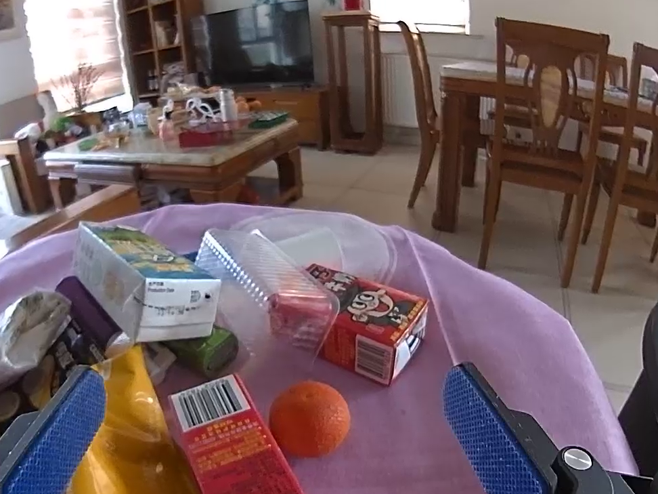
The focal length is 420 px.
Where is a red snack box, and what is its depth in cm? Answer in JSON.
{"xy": [367, 326], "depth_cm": 19.7}
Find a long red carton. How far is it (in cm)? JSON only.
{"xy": [246, 482], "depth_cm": 10.9}
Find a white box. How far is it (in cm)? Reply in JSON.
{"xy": [145, 286], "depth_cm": 17.1}
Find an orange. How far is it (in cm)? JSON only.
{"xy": [308, 419], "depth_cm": 15.6}
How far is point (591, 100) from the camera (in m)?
1.090
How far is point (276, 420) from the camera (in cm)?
16.1
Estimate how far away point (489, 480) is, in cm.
7.5
